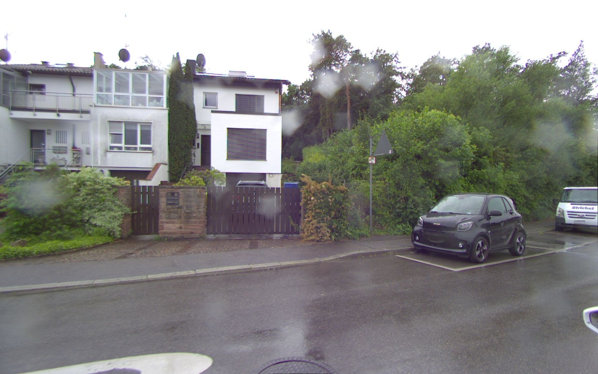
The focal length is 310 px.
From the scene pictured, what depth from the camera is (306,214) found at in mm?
8673

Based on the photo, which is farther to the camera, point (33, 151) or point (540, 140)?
point (33, 151)

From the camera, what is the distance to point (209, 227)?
9.25 metres

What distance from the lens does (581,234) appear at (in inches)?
492

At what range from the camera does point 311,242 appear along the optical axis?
8.30 meters

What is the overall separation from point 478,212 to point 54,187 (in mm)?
10115

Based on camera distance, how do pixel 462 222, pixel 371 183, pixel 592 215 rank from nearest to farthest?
pixel 462 222, pixel 371 183, pixel 592 215

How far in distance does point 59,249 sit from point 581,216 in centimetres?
1783

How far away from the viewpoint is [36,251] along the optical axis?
20.2 feet

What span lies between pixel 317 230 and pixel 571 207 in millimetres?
11900

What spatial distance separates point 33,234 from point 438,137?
42.9 ft

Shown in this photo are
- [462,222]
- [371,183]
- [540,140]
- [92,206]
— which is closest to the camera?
[462,222]

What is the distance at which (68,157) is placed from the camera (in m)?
19.3

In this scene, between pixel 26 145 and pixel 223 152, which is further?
pixel 26 145

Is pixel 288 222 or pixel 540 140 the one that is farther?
pixel 540 140

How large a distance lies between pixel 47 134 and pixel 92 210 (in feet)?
50.8

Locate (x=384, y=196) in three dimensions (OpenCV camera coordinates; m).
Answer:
(3.03, 0.24, 11.13)

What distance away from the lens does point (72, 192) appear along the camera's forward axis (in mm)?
8286

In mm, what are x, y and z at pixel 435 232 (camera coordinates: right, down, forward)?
(3222, 981, 7345)

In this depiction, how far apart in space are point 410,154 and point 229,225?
6.78 meters

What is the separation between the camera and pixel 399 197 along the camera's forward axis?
1084cm

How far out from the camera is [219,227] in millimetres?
9287

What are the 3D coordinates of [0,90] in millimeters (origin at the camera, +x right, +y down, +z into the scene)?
(-18354, -5779, 18695)
